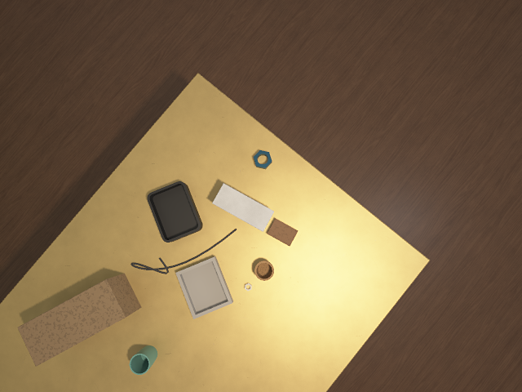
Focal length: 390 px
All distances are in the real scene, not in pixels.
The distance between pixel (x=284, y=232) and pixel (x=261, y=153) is 159mm.
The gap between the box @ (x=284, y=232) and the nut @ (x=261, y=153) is 98mm.
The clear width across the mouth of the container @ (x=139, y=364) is 32mm.
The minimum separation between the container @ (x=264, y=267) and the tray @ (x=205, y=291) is 60mm.
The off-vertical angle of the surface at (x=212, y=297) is 90°.
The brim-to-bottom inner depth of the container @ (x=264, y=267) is 27mm.
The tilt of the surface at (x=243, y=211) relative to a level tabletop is 0°.
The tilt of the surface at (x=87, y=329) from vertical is 90°.
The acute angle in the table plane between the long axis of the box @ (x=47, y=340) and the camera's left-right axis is 29°.
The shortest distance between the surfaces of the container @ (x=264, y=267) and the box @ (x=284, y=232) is 44mm.
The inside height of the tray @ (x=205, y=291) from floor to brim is 15mm.
